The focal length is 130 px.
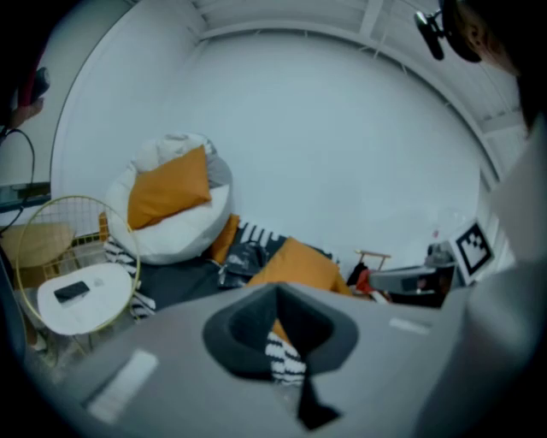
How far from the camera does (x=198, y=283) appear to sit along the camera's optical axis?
0.561 m

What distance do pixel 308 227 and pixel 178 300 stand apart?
0.858m

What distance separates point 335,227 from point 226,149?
38.68 inches

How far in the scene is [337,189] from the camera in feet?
2.657

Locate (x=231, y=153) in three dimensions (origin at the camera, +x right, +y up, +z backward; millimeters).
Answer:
(-317, 489, -867)

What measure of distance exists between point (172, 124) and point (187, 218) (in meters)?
1.114

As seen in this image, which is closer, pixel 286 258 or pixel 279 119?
pixel 286 258

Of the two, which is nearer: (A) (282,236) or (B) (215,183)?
(B) (215,183)

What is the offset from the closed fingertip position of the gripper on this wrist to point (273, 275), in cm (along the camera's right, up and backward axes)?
(-1.3, -21.2, -46.7)

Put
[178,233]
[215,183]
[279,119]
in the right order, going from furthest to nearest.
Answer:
[279,119], [215,183], [178,233]

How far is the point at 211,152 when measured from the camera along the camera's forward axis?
0.685m

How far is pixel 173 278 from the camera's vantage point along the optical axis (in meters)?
0.516

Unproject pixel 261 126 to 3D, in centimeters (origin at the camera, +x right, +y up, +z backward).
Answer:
(-9.5, 68.3, -81.9)

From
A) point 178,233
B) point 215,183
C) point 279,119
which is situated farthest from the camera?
point 279,119

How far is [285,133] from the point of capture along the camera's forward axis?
2.632 ft

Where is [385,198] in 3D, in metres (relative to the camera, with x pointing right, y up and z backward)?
(0.800, 0.149, -0.757)

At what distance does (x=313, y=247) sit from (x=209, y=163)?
2.805 ft

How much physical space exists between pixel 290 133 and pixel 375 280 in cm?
94.4

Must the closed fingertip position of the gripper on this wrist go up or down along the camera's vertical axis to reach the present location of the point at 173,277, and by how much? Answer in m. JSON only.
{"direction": "down", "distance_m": 0.239}

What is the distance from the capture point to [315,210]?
33.87 inches

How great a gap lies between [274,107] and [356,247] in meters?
1.209

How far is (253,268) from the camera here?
0.676m

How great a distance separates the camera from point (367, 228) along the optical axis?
816mm

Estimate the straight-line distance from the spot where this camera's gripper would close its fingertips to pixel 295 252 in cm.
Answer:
63.2

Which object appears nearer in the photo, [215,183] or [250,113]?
[215,183]

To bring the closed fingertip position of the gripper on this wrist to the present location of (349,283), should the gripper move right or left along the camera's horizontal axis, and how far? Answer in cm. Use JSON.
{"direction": "right", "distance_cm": 46.7}

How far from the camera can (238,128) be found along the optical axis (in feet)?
2.751
